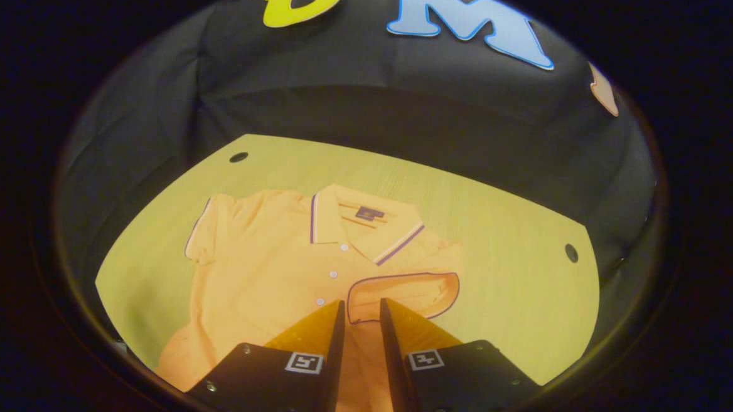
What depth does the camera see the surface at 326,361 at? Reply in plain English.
Looking through the camera, the surface at 326,361 is about 6.1 cm away.
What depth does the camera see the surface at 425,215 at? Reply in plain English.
Looking through the camera, the surface at 425,215 is about 32.4 cm away.
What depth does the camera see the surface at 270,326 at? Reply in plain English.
Looking through the camera, the surface at 270,326 is about 15.8 cm away.
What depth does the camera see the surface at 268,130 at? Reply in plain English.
Looking through the camera, the surface at 268,130 is about 54.2 cm away.
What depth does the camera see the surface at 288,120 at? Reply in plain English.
Looking through the camera, the surface at 288,120 is about 50.3 cm away.
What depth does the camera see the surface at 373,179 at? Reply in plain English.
Looking through the camera, the surface at 373,179 is about 39.8 cm away.
